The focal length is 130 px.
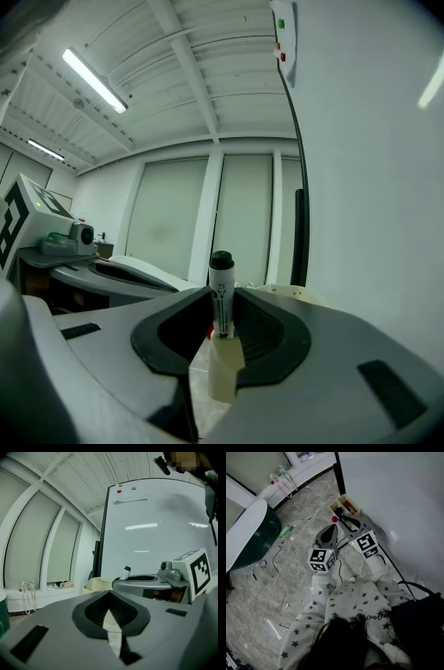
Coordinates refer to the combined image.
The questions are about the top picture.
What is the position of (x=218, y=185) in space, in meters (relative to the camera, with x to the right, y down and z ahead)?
(-0.056, -0.515, 1.831)

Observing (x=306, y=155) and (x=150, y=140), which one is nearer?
(x=306, y=155)

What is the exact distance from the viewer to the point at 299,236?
7.23 inches

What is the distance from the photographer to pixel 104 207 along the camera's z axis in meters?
2.21

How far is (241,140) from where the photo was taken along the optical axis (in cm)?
175.9

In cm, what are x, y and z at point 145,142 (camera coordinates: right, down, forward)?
(-143.9, -150.0, 205.6)

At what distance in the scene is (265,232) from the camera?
1.65 metres

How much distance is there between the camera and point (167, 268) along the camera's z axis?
1.84 meters

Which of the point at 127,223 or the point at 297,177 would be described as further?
the point at 127,223

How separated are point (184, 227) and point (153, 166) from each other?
1.42m

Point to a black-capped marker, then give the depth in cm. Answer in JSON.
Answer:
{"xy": [222, 279], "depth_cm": 8.2}

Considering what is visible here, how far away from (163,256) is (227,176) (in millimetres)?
1562

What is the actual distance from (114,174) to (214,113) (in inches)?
97.73

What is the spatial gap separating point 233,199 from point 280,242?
2.752 feet

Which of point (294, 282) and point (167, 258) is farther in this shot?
point (167, 258)

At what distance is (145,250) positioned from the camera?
196.2 centimetres

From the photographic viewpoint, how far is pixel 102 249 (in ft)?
5.79

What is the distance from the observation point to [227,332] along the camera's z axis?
3.63 inches
